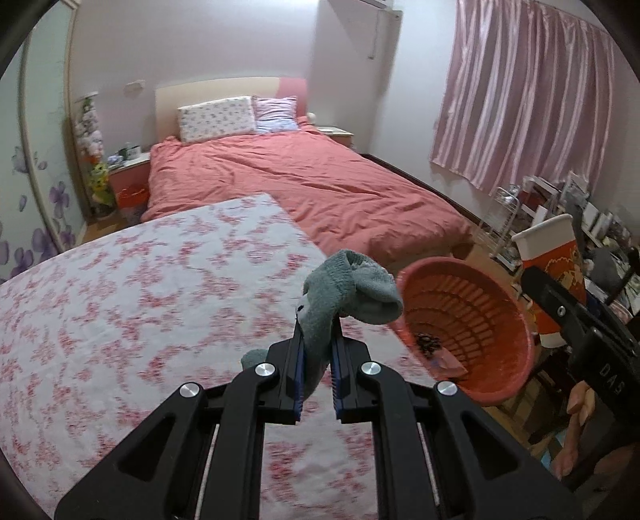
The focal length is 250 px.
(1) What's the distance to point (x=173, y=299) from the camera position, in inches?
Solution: I'd estimate 10.8 in.
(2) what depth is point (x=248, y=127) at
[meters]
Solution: It's about 1.850 m away.
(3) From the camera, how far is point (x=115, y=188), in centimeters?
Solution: About 143.5 cm from the camera.
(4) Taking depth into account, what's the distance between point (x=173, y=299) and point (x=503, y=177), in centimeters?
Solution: Looks like 245.2 cm.
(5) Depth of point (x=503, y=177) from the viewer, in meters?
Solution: 1.675 m or so.
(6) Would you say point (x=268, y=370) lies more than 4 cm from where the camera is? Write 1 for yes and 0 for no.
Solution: 1
